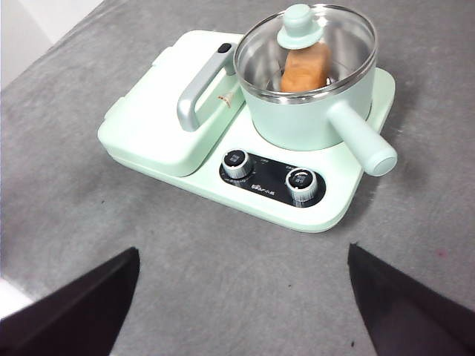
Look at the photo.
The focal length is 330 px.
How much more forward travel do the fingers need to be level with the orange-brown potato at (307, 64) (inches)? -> about 11.2 in
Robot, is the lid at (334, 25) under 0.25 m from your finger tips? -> no
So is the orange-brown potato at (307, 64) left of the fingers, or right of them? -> right
